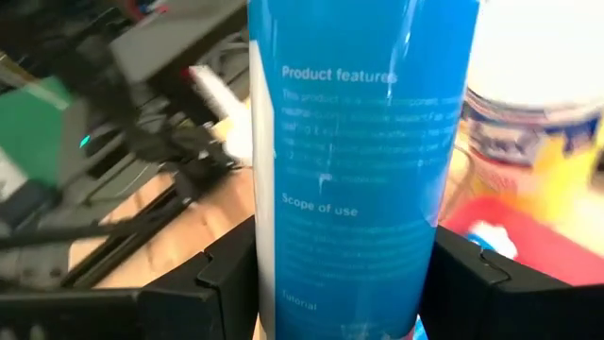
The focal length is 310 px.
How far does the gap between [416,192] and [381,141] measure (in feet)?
0.046

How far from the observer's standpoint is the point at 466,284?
0.217 ft

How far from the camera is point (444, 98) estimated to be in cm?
5.7

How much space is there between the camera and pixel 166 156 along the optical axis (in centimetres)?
53.7

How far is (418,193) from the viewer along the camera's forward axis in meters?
0.062

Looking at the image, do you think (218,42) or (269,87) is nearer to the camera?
(269,87)

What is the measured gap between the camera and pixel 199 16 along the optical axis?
2.768ft

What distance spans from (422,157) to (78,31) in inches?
20.82

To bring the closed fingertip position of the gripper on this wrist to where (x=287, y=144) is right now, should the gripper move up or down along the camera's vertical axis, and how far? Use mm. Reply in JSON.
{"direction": "up", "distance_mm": 24}

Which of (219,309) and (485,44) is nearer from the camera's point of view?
(219,309)

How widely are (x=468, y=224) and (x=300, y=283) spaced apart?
0.934 ft

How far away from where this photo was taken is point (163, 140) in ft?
1.667

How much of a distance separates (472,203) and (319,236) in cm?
29.1

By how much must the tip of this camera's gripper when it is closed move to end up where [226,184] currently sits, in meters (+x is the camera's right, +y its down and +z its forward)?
(-0.163, 0.004, 0.473)

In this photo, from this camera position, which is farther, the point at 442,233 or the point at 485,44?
the point at 485,44

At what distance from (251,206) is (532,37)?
1.409ft

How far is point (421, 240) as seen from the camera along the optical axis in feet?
0.222

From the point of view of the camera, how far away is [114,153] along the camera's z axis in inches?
30.64

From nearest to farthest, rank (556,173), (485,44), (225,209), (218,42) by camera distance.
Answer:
(485,44) → (556,173) → (225,209) → (218,42)

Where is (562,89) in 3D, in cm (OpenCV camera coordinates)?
(15.9, -5.2, 19.1)

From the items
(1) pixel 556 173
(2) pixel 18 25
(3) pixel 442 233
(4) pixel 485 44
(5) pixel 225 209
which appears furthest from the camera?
(5) pixel 225 209

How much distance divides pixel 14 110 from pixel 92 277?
6.442 ft

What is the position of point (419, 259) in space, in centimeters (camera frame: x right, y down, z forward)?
(2.5, 2.0, 7.0)

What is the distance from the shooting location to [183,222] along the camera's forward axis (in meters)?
0.570

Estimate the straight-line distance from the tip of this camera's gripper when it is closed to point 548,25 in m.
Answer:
0.202

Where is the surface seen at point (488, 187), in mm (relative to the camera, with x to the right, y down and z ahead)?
(180, 15, 305)

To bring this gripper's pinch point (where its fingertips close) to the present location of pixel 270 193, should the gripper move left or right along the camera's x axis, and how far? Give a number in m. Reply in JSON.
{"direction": "left", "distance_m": 0.019}
